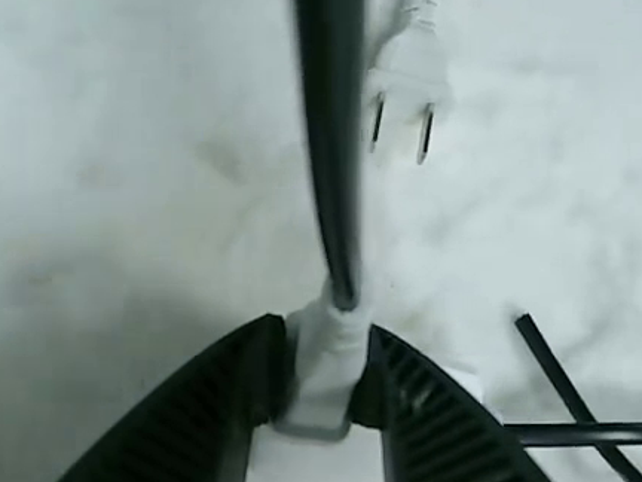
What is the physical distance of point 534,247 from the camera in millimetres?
160

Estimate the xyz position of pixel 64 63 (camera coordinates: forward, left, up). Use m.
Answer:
(0.148, 0.055, 0.038)

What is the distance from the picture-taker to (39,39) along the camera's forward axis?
148mm

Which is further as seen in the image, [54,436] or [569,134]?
[569,134]

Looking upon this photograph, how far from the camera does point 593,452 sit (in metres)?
0.153

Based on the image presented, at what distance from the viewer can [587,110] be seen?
171 mm

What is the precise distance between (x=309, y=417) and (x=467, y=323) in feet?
0.149

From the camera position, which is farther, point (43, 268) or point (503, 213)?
point (503, 213)

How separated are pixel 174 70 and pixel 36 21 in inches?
1.19

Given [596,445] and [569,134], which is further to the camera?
[569,134]

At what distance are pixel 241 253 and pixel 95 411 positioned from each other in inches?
1.69

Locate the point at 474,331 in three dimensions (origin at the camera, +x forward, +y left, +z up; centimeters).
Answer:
(15.2, -3.5, -2.1)

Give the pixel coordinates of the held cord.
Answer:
[330, 98]

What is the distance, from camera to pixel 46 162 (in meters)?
0.144

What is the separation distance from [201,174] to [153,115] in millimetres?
17

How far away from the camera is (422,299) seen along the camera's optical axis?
151mm

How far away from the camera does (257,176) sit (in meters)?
0.151

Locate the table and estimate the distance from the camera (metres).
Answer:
(42, 127), 0.145 metres

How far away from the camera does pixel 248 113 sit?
15.3 centimetres
